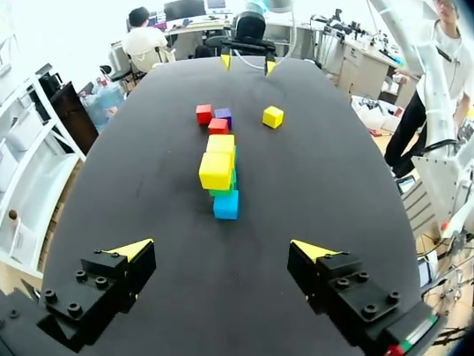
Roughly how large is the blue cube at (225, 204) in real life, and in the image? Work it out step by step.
Physical size ≈ 3.0 cm
Edge pixels: (213, 204), (237, 204)
Size in the image = 237 − 213 = 24 px
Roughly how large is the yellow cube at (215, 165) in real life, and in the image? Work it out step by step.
Physical size ≈ 4.0 cm
Edge pixels: (215, 152), (215, 189)
Size in the image = 189 − 152 = 37 px
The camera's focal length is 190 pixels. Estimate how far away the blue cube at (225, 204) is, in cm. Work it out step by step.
Distance from the camera = focal length × physical size ÷ size in the image = 190 × 3.0 ÷ 24 = 23.8 cm
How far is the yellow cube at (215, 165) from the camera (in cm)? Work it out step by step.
Distance from the camera = focal length × physical size ÷ size in the image = 190 × 4.0 ÷ 37 = 20.5 cm
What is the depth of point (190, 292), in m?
0.19
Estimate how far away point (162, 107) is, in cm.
44.6
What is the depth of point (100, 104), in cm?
161.4
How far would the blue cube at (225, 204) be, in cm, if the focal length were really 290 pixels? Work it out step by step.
Distance from the camera = focal length × physical size ÷ size in the image = 290 × 3.0 ÷ 24 = 36.2 cm
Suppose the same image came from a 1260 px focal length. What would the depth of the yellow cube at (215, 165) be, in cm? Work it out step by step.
Distance from the camera = focal length × physical size ÷ size in the image = 1260 × 4.0 ÷ 37 = 136.2 cm
